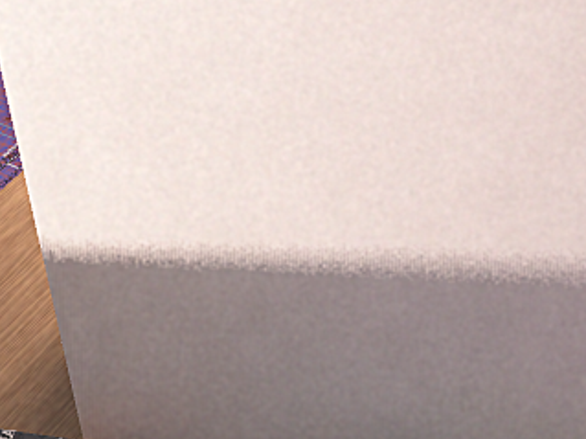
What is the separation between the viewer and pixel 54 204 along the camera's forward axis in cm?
68.3

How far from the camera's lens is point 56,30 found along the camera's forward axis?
602 mm

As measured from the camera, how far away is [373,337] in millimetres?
786

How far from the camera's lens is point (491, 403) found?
0.844m

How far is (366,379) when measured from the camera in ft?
2.673

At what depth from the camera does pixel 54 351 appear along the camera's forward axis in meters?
0.965
